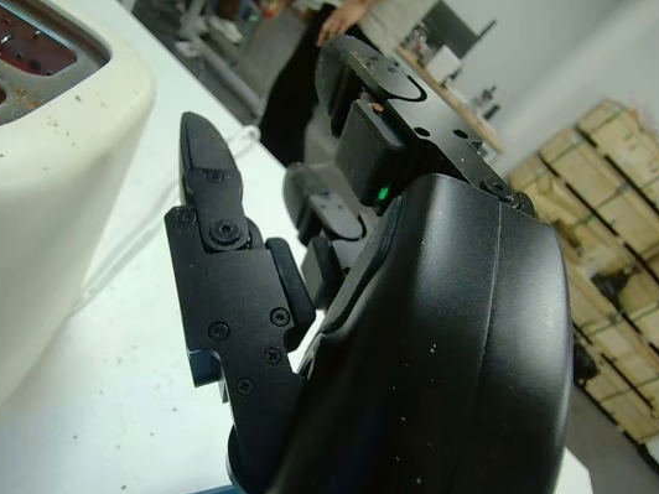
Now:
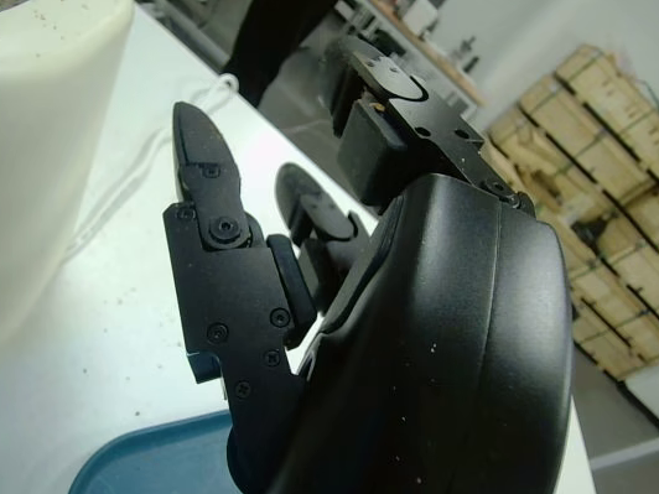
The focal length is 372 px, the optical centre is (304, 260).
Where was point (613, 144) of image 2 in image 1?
[635, 197]
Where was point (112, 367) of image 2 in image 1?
[103, 433]
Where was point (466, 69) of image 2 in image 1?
[486, 117]
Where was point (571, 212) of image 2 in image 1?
[591, 264]
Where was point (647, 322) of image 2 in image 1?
out of view
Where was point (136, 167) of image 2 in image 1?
[152, 218]
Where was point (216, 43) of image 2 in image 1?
[246, 83]
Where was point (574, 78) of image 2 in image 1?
[595, 131]
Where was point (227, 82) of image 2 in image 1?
[250, 132]
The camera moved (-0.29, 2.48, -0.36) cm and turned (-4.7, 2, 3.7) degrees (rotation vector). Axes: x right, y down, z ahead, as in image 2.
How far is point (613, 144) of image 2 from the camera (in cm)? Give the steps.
In image 1: (635, 197)
Lens distortion: small
Corrected for the turn = (635, 197) rotated by (4.7, -2, -3.7) degrees = (613, 147)
Parallax in y = 147 − 144 = 3 px, too small to triangulate
Depth ≈ 205.4 cm
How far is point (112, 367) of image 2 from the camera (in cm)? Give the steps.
In image 1: (103, 433)
Lens distortion: small
Corrected for the turn = (103, 433) rotated by (4.7, -2, -3.7) degrees = (104, 413)
Parallax in y = 413 − 367 = 46 px
Pixels from centre = 413 − 260 = 153 px
Depth = (focal length × move down − pixels from centre × move ahead) / parallax = (372 × 2.48 − 153 × (-0.36)) / 46 = (922.56 − (-55.08)) / 46 = 977.64 / 46 = 21.3 cm
